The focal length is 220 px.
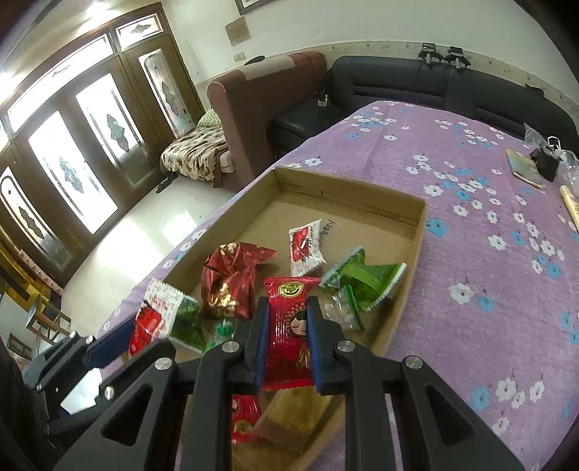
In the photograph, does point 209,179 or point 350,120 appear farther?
point 209,179

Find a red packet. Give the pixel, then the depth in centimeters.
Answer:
(290, 326), 10.6 centimeters

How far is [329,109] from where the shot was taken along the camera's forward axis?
123.8 centimetres

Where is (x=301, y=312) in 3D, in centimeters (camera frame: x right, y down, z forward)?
(0.7, 3.4, 11.0)

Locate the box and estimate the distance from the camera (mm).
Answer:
[420,232], 178 mm

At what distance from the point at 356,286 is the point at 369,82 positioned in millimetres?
1477

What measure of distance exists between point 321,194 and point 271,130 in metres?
1.18

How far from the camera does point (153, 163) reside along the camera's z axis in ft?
7.89

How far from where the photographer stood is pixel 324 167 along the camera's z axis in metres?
0.33

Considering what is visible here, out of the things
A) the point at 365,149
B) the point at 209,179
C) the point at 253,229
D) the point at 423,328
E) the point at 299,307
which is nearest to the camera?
the point at 299,307

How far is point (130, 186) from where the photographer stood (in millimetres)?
2230

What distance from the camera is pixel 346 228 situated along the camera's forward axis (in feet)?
0.79

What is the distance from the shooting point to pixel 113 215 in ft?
7.10

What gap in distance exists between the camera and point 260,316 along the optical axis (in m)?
0.10

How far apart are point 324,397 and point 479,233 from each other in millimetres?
239

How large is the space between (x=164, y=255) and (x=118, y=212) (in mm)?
1445

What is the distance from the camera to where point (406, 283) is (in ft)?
0.49

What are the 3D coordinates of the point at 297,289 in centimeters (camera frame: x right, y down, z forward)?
(0.5, 2.4, 11.8)

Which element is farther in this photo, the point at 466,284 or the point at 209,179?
the point at 209,179
